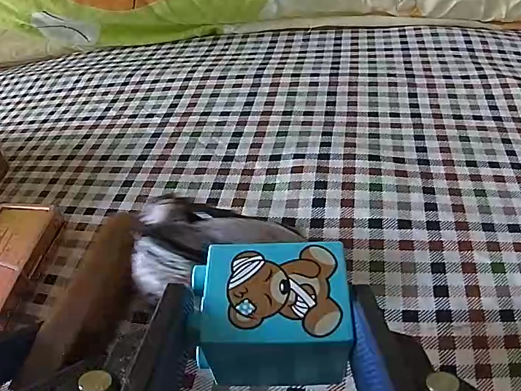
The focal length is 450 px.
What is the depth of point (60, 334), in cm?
14.4
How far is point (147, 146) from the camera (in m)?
0.277
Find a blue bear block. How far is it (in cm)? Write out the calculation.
Position in the image: (275, 306)
Edges: (199, 319), (352, 310)
Size in the image = sqrt((352 - 199)^2 + (319 - 310)^2) = 153 px
Actual size: about 3.9 cm
Depth = focal length * actual size / size in the image = 450 * 3.9 / 153 = 11.5 cm
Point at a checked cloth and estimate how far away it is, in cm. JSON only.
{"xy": [516, 189], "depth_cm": 20.6}
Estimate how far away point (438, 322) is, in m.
0.158
